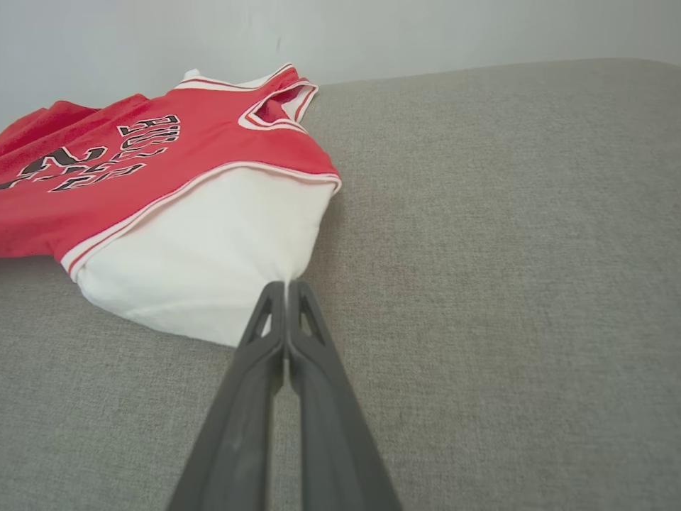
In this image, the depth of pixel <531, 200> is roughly 8.4 inches.
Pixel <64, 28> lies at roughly 18.1 inches from the camera.
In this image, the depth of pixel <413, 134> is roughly 10.6 inches.
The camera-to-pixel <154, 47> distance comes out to 19.1 inches.
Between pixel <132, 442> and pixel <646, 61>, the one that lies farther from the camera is pixel <646, 61>.
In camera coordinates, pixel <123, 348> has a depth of 6.8 inches.
